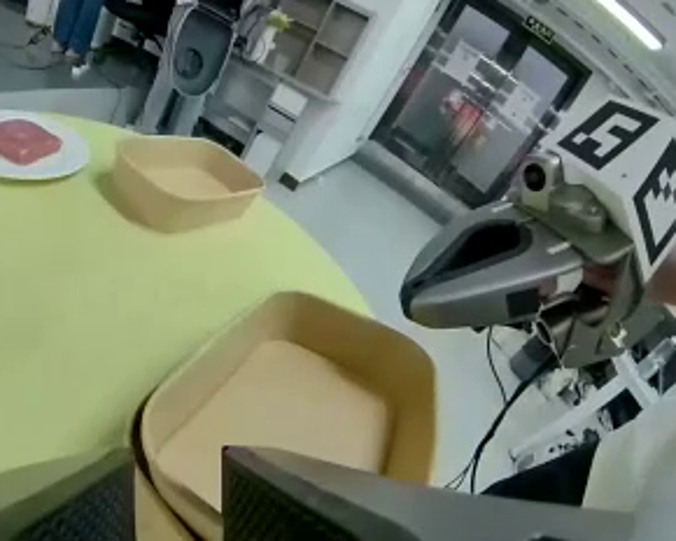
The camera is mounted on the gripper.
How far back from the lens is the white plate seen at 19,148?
approx. 0.7 feet
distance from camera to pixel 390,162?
approx. 15.5 feet
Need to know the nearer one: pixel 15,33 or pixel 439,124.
pixel 15,33
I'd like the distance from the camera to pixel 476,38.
approx. 13.7 feet
